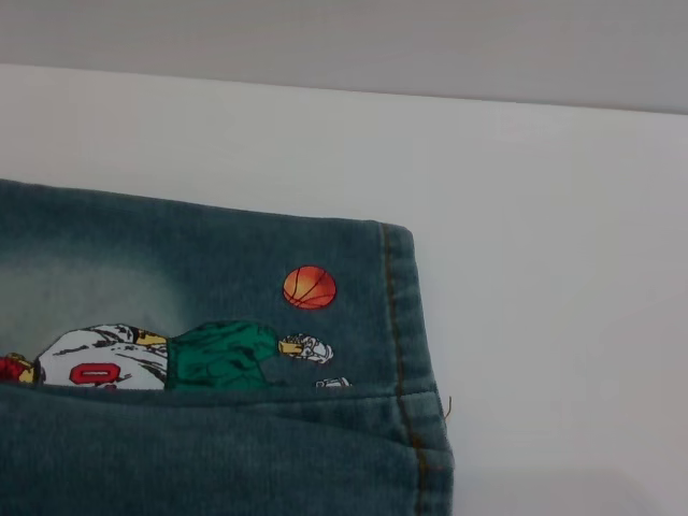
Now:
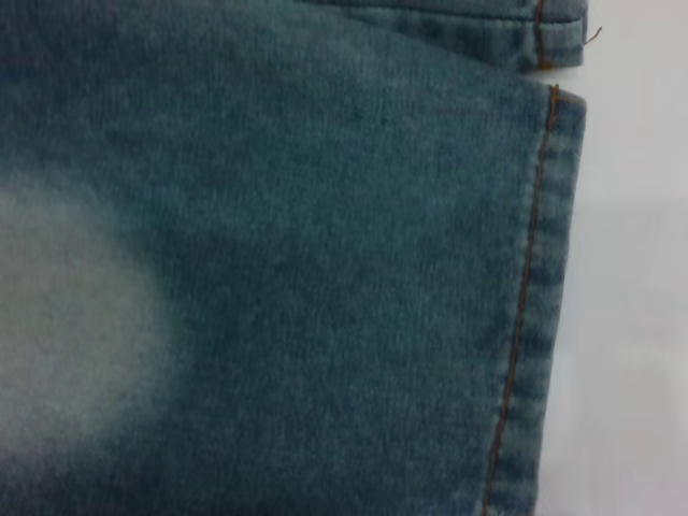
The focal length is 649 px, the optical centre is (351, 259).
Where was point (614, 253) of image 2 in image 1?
out of view
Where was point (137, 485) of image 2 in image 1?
out of view
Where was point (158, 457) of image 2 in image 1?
out of view
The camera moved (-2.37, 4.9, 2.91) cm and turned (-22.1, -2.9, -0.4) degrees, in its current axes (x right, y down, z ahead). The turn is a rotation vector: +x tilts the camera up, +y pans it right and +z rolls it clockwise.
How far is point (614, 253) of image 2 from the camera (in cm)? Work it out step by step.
In image 1: out of view, so can't triangulate
Depth ≈ 18.4 cm
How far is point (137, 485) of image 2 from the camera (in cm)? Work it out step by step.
In image 1: out of view, so can't triangulate
Depth ≈ 16.7 cm
